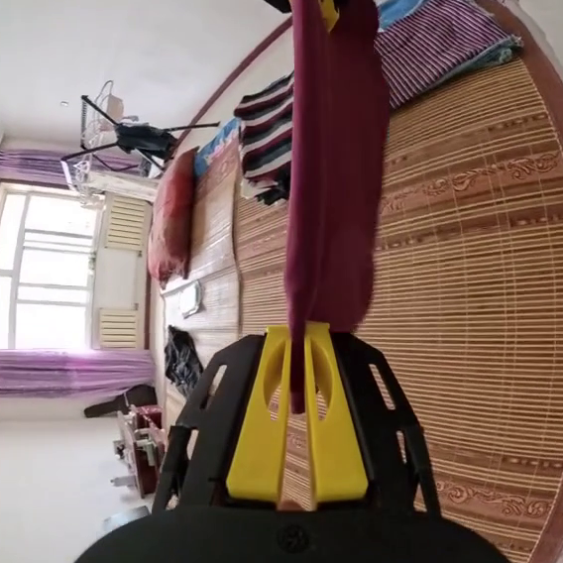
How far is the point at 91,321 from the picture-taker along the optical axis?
159.52 inches

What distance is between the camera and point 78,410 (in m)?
3.504

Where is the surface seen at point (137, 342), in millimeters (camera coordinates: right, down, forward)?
(-2517, 985, 4414)

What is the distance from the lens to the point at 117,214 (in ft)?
14.617

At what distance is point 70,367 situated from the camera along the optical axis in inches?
139.82

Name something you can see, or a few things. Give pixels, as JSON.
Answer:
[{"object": "maroon short sleeve", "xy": [331, 168]}, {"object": "bed", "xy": [486, 258]}]

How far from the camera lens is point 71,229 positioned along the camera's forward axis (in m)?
4.098

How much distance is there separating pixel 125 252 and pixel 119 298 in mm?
814

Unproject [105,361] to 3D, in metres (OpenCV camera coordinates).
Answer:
(-2.876, 1.194, 3.903)

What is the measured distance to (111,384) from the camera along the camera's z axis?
3.863m

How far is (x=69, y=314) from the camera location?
3960 millimetres

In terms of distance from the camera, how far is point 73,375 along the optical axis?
355.1 centimetres

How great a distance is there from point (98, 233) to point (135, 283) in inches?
43.62
